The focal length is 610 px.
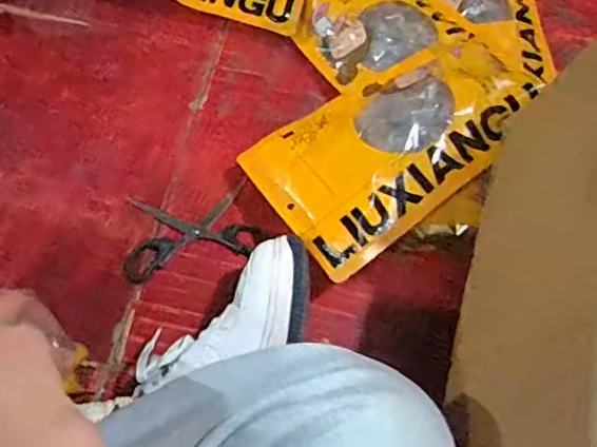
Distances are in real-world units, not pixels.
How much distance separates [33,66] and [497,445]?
2.040ft

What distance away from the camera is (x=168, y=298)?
57.6 centimetres

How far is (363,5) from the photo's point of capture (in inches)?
26.40

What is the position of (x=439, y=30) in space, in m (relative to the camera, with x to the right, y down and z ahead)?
(0.149, -0.205, 0.647)

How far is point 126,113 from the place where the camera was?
0.68 m

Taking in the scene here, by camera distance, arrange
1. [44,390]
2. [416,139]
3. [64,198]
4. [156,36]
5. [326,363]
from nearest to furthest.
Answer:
[44,390] → [326,363] → [416,139] → [64,198] → [156,36]

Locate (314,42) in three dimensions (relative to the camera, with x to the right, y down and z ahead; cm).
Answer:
(1.8, -20.3, 68.7)

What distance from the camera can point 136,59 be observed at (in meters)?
0.71

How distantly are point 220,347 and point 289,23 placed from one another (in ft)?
1.30

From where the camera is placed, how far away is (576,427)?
0.30m

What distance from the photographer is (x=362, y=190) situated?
0.55 metres

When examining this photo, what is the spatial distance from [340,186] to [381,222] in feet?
0.17

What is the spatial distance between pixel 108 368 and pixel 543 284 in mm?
373

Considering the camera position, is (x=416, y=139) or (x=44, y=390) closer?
(x=44, y=390)

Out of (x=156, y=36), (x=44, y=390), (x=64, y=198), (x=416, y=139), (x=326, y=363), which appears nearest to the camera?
(x=44, y=390)

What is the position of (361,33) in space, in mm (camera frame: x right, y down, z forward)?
(68, -206, 662)

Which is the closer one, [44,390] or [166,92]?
[44,390]

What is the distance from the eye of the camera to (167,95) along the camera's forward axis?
68.7 cm

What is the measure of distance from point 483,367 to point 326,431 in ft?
0.45

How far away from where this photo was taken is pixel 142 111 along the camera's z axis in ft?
2.22

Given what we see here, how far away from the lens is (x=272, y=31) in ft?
2.31

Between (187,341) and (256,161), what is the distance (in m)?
0.19

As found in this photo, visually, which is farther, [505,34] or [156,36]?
[156,36]
